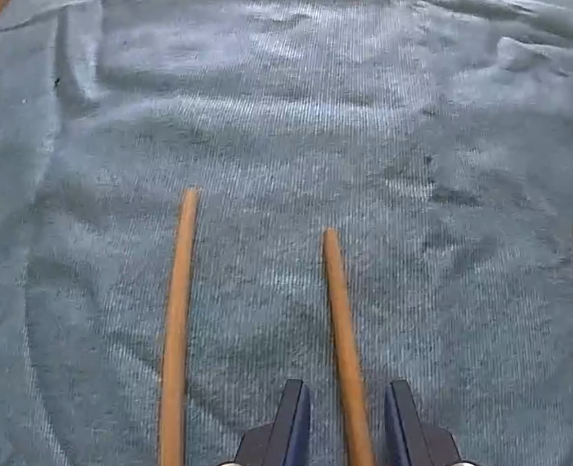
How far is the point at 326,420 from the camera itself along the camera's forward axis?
121 mm

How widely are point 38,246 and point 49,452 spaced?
0.079 m

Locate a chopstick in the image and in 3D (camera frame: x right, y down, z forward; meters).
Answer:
(352, 397), at (0.020, 0.050, 0.121)

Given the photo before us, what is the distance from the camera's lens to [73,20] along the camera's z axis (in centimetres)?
22.1

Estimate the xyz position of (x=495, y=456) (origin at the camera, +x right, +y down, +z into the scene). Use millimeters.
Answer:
(68, 74, 112)

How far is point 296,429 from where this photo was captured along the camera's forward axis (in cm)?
9.5

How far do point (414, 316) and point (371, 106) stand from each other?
0.095 metres

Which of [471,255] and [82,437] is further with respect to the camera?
[471,255]

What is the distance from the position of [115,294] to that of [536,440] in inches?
6.21

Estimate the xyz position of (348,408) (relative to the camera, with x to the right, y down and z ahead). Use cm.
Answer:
(1.8, 5.4, 12.0)

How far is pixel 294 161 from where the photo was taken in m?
0.164

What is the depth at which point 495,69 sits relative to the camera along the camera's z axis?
7.66 inches

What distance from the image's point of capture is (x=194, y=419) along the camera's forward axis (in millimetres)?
121

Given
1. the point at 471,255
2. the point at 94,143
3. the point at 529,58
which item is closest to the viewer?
the point at 471,255

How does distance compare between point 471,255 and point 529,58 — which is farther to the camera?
point 529,58

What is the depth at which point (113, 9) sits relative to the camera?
0.221 m

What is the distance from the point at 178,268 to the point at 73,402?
0.061m

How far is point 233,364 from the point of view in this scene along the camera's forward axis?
12.9 centimetres
